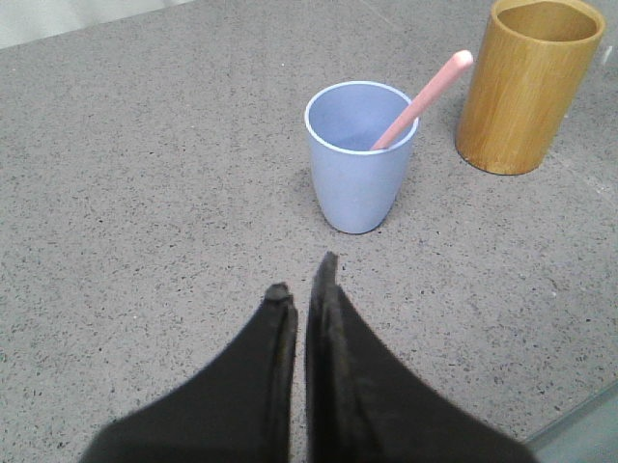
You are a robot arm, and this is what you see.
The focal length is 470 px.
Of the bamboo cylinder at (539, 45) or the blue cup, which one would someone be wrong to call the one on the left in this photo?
The bamboo cylinder
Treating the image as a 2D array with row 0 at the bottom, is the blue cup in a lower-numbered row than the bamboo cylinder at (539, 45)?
Yes
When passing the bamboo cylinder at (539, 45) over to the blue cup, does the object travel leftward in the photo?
Yes
